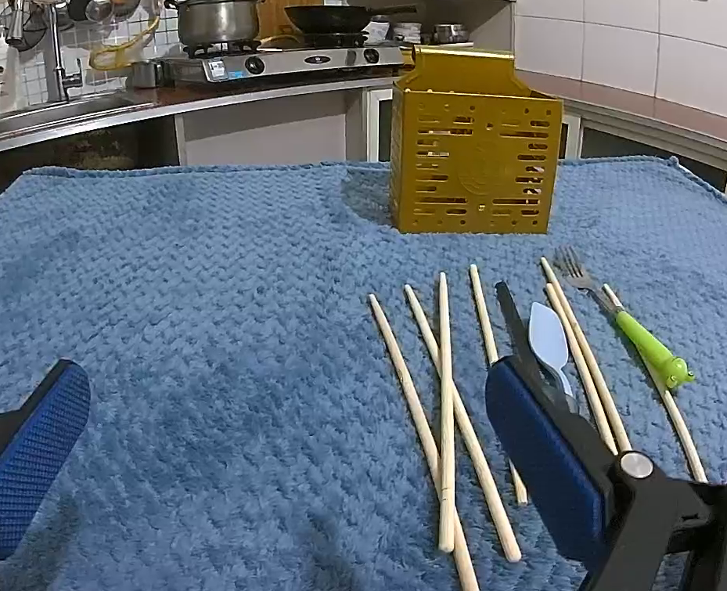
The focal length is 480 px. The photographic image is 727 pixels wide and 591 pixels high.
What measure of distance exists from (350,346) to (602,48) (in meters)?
1.800

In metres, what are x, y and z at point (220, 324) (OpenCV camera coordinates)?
(-0.093, 0.020, 0.308)

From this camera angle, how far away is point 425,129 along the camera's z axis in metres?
0.389

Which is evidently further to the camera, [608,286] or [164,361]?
[608,286]

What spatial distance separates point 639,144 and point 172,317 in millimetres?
1233

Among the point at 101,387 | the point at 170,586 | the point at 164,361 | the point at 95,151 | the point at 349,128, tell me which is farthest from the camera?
the point at 349,128

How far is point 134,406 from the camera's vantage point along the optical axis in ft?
0.779

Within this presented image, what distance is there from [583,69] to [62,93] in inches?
73.41

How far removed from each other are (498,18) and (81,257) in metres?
2.016

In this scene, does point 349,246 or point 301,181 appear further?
point 301,181

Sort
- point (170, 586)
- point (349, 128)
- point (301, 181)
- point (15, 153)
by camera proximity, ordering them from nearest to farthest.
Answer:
1. point (170, 586)
2. point (301, 181)
3. point (15, 153)
4. point (349, 128)

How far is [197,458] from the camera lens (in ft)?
0.708

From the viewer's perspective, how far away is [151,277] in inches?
13.81

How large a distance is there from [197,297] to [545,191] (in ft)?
1.049

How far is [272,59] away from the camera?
1180 mm

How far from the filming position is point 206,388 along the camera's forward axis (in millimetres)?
257

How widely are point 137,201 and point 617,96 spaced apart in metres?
1.474

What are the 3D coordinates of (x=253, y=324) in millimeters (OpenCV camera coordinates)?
(-71, 19, 310)

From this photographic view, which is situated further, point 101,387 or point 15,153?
point 15,153

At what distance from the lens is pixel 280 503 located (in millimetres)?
200

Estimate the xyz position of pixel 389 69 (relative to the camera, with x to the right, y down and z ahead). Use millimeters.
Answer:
(103, -732, 1462)

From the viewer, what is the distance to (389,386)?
0.270 meters

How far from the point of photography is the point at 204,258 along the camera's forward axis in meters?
0.382
